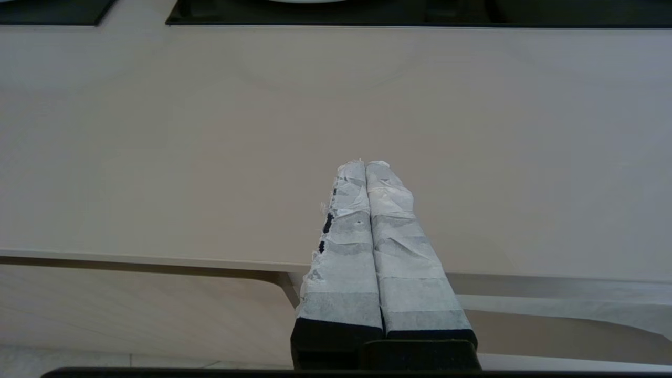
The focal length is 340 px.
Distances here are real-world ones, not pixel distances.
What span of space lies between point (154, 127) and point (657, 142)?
1.483ft

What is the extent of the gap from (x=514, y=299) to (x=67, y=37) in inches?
21.35

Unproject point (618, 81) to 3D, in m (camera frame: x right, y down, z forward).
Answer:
(0.279, -0.111, 0.335)

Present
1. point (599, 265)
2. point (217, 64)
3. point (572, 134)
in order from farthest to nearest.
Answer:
point (217, 64), point (572, 134), point (599, 265)

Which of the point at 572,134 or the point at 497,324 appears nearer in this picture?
the point at 497,324

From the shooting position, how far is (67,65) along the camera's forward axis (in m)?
0.38

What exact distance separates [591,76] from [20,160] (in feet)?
1.80

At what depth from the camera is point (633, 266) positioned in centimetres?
23.3

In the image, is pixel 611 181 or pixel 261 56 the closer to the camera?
pixel 611 181

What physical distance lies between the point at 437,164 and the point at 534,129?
10.1 centimetres

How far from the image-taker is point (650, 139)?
0.29 m

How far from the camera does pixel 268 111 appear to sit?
0.33 metres

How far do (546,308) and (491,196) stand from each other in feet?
0.29

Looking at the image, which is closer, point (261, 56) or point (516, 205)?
point (516, 205)

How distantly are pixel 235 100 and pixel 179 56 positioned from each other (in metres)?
0.10

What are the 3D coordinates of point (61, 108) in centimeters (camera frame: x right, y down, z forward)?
(-27.8, -8.6, 34.1)

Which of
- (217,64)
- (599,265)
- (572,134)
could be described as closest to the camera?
(599,265)

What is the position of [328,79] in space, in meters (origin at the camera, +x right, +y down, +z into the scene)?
(-0.008, -0.118, 0.353)

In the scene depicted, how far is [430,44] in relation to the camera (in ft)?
1.24

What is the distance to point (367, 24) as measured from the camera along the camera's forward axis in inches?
15.62

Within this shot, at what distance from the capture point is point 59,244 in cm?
25.4

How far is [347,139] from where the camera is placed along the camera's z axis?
1.013 feet

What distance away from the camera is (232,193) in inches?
10.94
